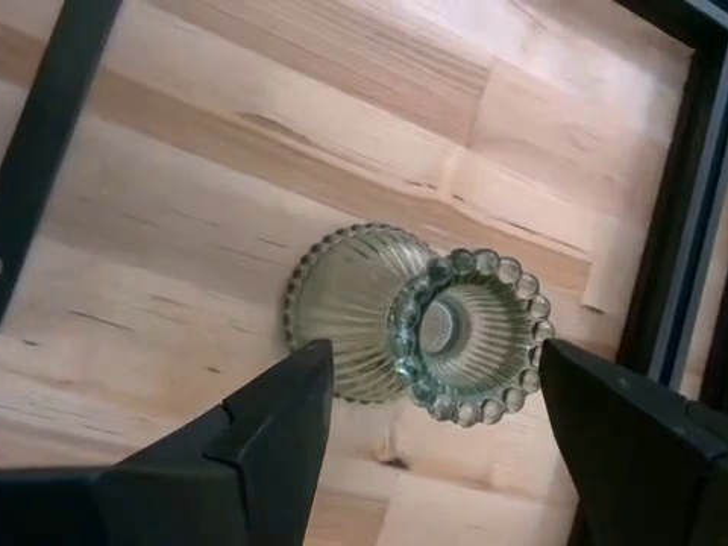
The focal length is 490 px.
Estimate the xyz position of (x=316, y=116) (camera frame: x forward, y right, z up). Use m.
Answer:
(0.190, -0.018, 0.060)

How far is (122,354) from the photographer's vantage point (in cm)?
17.4

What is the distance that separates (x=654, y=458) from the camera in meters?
0.065

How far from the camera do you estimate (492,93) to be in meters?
0.206

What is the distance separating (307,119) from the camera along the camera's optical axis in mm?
189

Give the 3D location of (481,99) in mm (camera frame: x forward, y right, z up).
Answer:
(205, 50, 74)

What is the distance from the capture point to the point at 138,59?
0.579 feet

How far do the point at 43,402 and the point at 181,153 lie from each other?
3.73 inches

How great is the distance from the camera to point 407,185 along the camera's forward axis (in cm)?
19.7

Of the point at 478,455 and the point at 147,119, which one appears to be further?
the point at 478,455

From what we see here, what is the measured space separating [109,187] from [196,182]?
0.028 m

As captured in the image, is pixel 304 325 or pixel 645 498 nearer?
pixel 645 498

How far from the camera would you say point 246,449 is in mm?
61

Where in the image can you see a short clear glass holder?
[426,316]

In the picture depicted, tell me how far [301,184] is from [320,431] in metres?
0.115

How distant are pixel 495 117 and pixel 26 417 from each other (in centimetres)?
20.5

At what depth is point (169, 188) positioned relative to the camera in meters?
0.178
